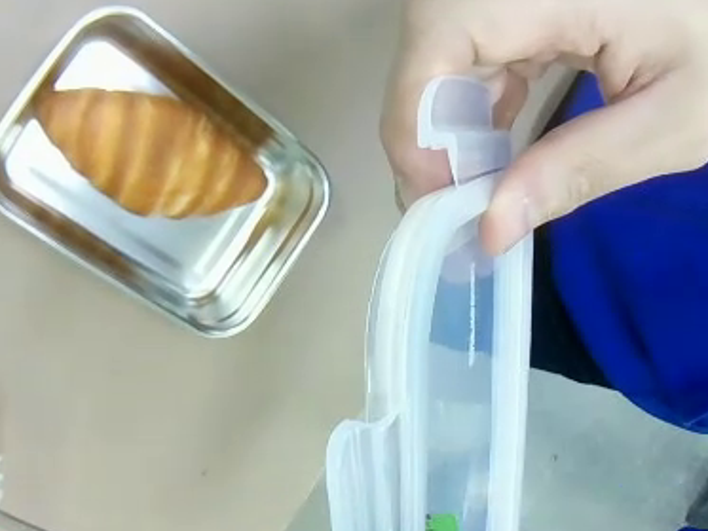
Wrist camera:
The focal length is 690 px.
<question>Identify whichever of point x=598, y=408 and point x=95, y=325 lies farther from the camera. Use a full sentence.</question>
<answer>When point x=598, y=408 and point x=95, y=325 are compared by camera distance, the farther is point x=598, y=408.</answer>
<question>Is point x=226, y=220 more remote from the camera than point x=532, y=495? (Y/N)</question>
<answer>N.</answer>
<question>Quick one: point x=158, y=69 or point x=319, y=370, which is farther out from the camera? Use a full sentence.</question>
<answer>Of point x=319, y=370 and point x=158, y=69, the one farther from the camera is point x=319, y=370.</answer>
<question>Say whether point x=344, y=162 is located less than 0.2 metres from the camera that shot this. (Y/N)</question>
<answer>N.</answer>
